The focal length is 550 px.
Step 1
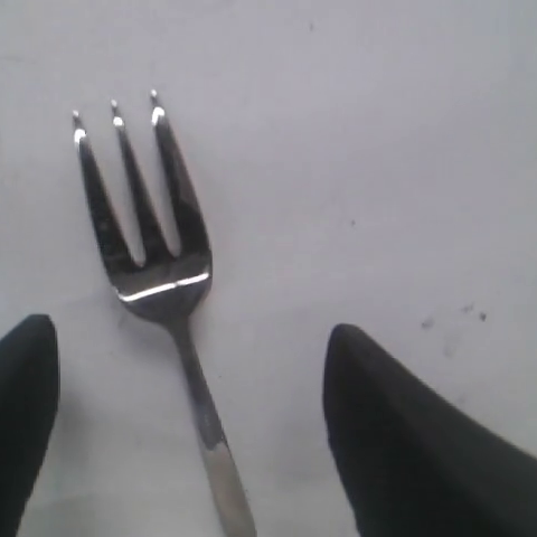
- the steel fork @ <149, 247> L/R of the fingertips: left
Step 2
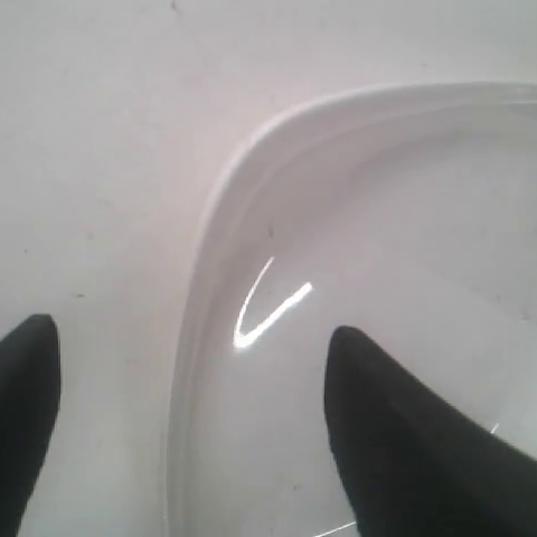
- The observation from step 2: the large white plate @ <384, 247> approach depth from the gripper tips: 4 inches
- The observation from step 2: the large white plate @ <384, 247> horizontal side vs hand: right
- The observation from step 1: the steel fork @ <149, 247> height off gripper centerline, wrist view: 1 inch up
